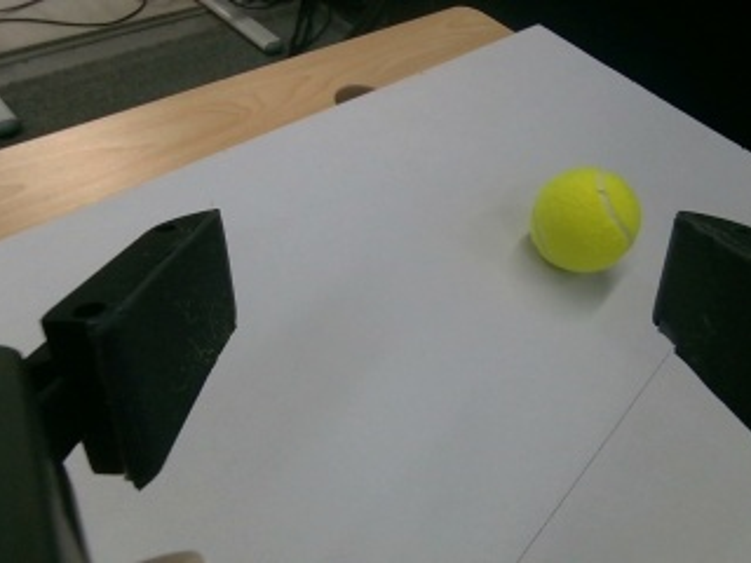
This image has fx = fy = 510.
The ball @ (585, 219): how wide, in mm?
Close to 65 mm.
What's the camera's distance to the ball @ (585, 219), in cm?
The ball @ (585, 219) sits about 29.6 cm away.
